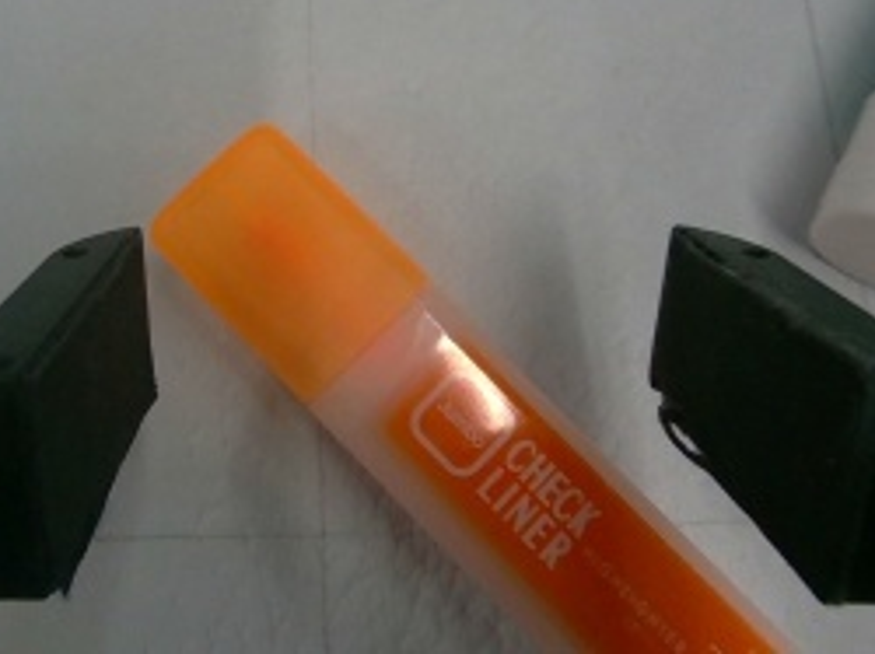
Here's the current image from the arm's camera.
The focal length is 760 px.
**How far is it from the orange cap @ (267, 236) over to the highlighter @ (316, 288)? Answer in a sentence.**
The straight-line distance between the orange cap @ (267, 236) and the highlighter @ (316, 288) is 1.1 centimeters.

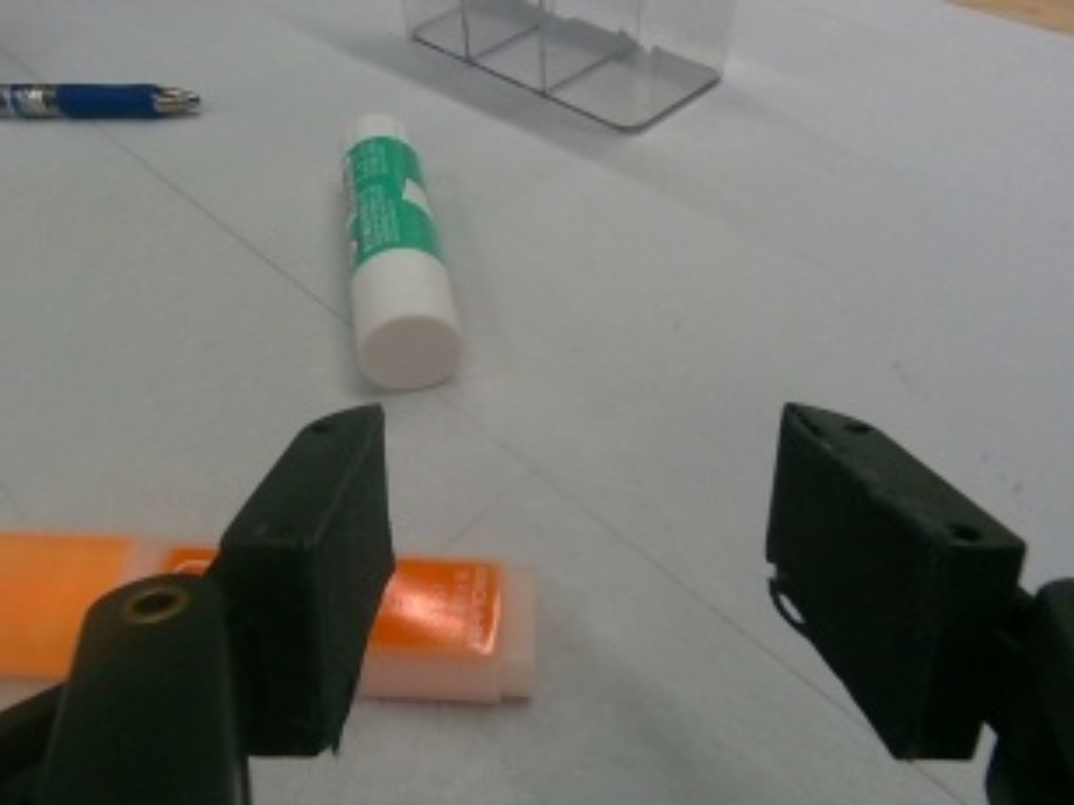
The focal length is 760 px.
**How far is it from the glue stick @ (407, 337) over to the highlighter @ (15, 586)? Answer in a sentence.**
The straight-line distance between the glue stick @ (407, 337) and the highlighter @ (15, 586) is 9.4 centimeters.

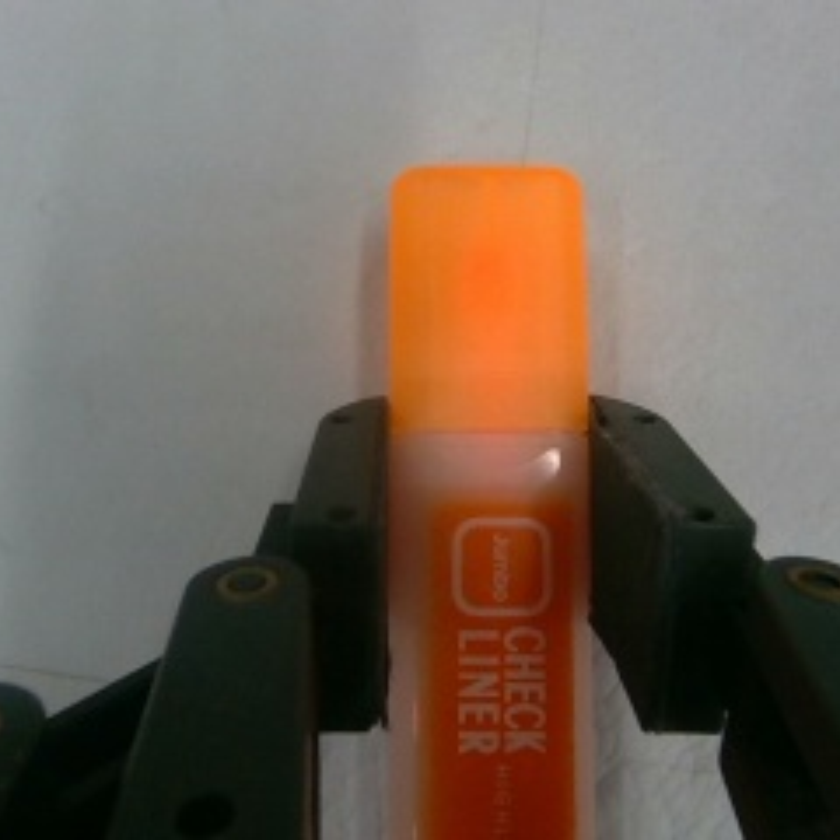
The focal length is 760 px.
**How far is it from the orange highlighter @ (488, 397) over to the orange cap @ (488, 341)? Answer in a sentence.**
The straight-line distance between the orange highlighter @ (488, 397) and the orange cap @ (488, 341) is 0.6 centimeters.

